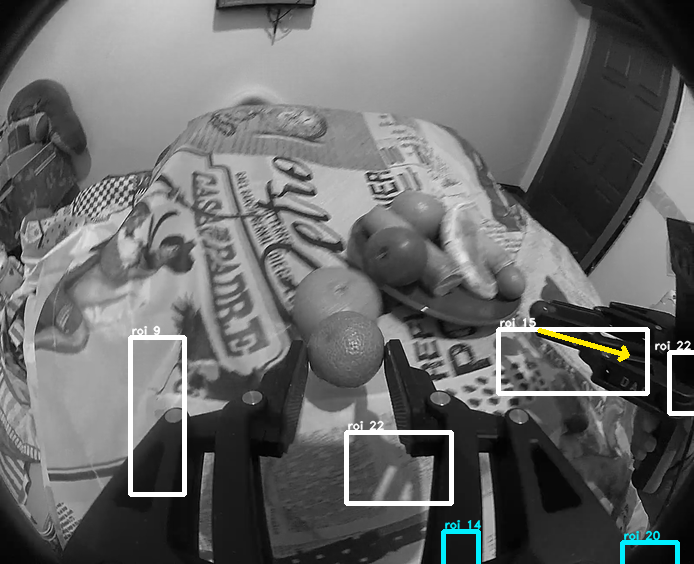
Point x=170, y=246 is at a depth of 21 centimeters.
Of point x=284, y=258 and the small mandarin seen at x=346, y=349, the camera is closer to the small mandarin seen at x=346, y=349.
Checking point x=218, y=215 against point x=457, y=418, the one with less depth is point x=457, y=418.
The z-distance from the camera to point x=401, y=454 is 14 centimeters.
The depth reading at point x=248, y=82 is 87 centimeters.
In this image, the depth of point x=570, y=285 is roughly 31 centimeters.
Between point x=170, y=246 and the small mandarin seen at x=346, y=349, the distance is 21 centimeters.
